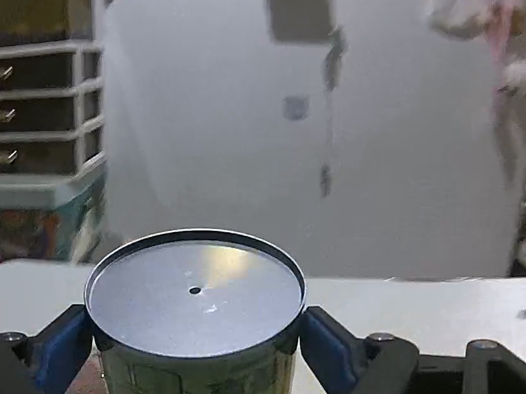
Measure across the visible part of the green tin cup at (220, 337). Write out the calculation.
True span ≈ 5.4 cm
Opposite edges: (96, 337), (297, 337)
Span in pixels = 297 - 96 = 201 px
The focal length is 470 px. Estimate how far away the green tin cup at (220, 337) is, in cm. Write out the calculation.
Distance = focal length × true span / span in pixels = 470 × 5.4 / 201 = 12.6 cm
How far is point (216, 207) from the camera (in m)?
1.18
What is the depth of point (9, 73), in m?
0.92
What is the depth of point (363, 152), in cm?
108.8
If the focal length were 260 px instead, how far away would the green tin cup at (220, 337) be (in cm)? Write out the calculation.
Distance = focal length × true span / span in pixels = 260 × 5.4 / 201 = 7.0 cm
